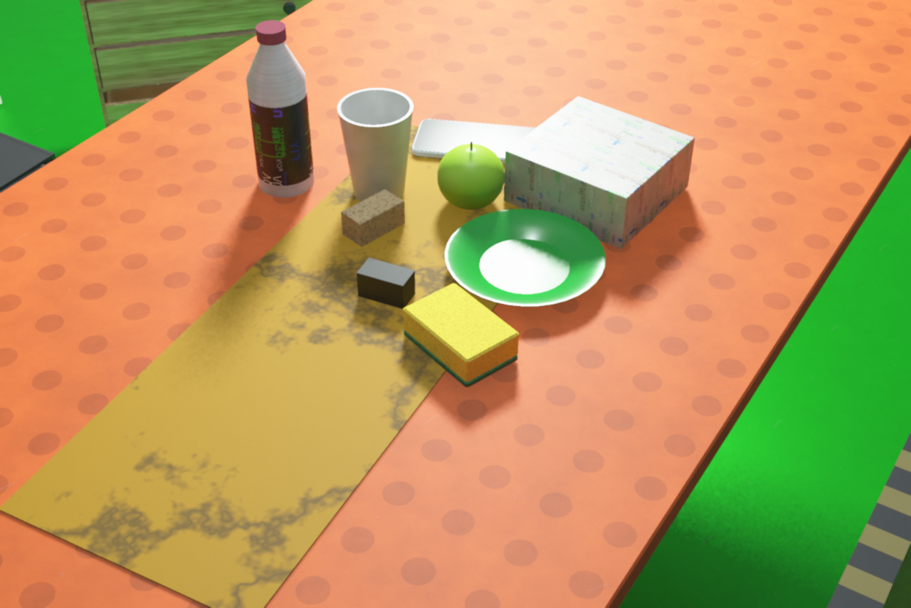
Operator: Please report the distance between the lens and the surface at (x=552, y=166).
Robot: Approximately 1.25 m.
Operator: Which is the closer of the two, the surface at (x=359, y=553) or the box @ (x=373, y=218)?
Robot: The surface at (x=359, y=553).
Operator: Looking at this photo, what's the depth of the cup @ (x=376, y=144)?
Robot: Approximately 1.25 m.
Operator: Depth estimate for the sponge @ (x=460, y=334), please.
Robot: Approximately 1.10 m.
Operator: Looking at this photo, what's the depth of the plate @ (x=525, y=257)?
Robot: Approximately 1.23 m.
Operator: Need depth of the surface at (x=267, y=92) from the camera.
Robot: Approximately 1.24 m.
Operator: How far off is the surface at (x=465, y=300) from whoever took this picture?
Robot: Approximately 1.13 m.
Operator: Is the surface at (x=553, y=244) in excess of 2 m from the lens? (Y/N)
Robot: N.
